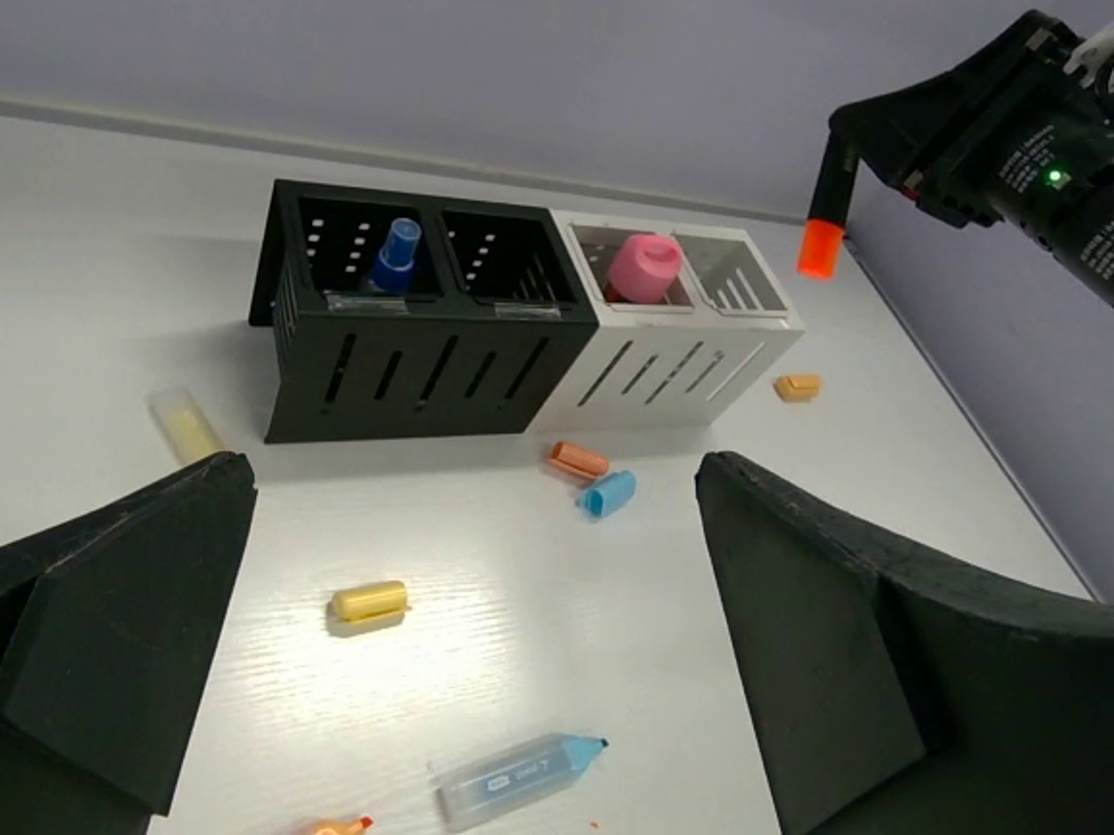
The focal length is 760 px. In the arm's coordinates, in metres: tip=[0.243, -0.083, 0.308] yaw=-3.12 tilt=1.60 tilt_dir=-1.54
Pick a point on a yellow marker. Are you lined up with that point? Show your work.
Yellow marker: at (374, 602)
Where the gripper would land if lowered straight down: (271, 800)
Offset right in the image ≈ 0.035 m
Offset up in the image ≈ 0.099 m
Image right, in the arm's axes = (cos(yaw), sin(yaw)) = (cos(-3.12), sin(-3.12)) = (-1.000, -0.022)
Image up, in the arm's axes = (-sin(yaw), cos(yaw)) = (0.022, -1.000)
Move = offset right × image right + offset up × image up = 0.035 × (-1.000, -0.022) + 0.099 × (0.022, -1.000) = (-0.033, -0.100) m
Target = tip + move = (0.243, -0.083) + (-0.033, -0.100) = (0.210, -0.183) m
Length of the move = √((-0.033)² + (-0.100)²) = 0.105 m
Lined up (within 0.02 m)? 0.105 ≥ 0.02, so no
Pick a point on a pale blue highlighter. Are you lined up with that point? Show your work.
Pale blue highlighter: at (490, 787)
Where the gripper would land if lowered straight down: (271, 800)
Offset right in the image ≈ 0.108 m
Offset up in the image ≈ 0.012 m
Image right, in the arm's axes = (cos(yaw), sin(yaw)) = (cos(-3.12), sin(-3.12)) = (-1.000, -0.022)
Image up, in the arm's axes = (-sin(yaw), cos(yaw)) = (0.022, -1.000)
Move = offset right × image right + offset up × image up = 0.108 × (-1.000, -0.022) + 0.012 × (0.022, -1.000) = (-0.108, -0.014) m
Target = tip + move = (0.243, -0.083) + (-0.108, -0.014) = (0.135, -0.097) m
Length of the move = √((-0.108)² + (-0.014)²) = 0.109 m
Lined up (within 0.02 m)? 0.109 ≥ 0.02, so no
